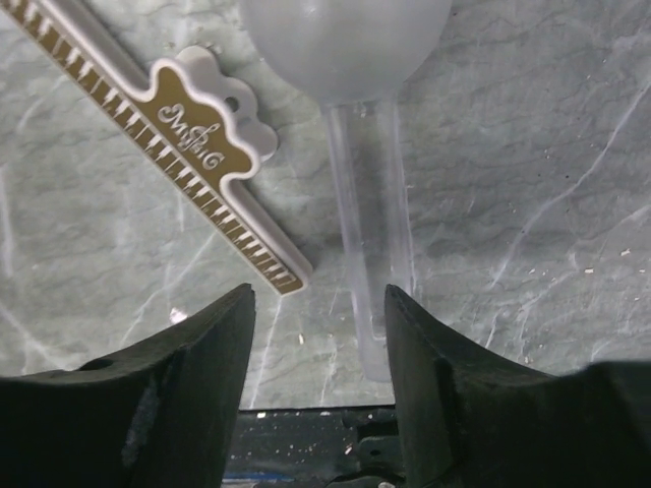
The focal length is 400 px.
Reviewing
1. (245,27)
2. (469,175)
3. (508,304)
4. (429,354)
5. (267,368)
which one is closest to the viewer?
(429,354)

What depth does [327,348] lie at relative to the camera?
203mm

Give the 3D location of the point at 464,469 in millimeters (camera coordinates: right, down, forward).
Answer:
(21, 36, 62)

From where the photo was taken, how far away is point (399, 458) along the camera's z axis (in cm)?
10.8

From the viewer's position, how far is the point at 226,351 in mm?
105

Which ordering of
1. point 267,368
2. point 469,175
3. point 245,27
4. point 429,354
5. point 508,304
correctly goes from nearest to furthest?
point 429,354
point 245,27
point 469,175
point 508,304
point 267,368

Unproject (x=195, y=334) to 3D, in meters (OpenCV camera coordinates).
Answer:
(-0.032, 0.022, 0.093)

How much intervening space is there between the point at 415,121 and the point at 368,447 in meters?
0.190

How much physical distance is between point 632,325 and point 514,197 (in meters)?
0.095

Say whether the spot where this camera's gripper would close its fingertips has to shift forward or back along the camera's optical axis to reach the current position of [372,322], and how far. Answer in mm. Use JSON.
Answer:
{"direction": "forward", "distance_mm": 44}

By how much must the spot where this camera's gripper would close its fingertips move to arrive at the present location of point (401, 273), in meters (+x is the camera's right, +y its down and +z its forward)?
(0.036, -0.004, 0.029)

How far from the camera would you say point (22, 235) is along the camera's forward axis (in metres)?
0.178

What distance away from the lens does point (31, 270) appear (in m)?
0.188

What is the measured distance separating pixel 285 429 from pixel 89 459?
0.202m

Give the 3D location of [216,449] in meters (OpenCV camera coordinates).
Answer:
(-0.029, 0.051, 0.097)

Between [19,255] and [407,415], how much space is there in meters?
0.188

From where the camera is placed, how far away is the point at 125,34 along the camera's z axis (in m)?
0.134

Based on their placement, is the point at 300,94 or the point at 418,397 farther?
the point at 300,94

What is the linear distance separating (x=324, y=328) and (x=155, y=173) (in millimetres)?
104

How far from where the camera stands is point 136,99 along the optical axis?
5.32 inches

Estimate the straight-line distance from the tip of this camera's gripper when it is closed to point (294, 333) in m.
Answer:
0.059

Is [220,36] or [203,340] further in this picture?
[220,36]

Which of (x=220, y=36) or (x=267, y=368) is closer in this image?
(x=220, y=36)

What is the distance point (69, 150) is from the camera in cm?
15.6

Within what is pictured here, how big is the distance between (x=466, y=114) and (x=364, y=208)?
2.03 inches

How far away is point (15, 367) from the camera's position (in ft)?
0.733

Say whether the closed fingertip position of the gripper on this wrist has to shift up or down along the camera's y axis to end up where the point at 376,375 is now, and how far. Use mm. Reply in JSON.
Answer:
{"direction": "down", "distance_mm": 53}
